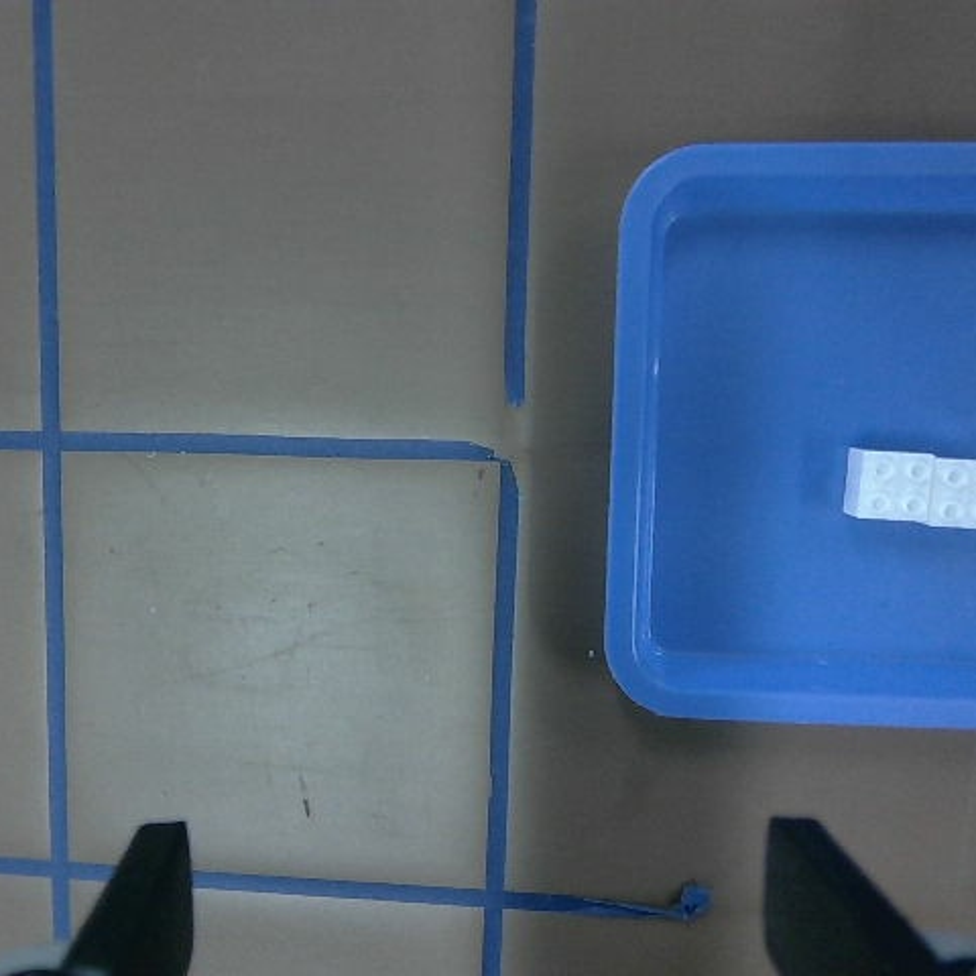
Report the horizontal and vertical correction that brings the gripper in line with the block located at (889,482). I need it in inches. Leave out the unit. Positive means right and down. (+8.4, -1.2)
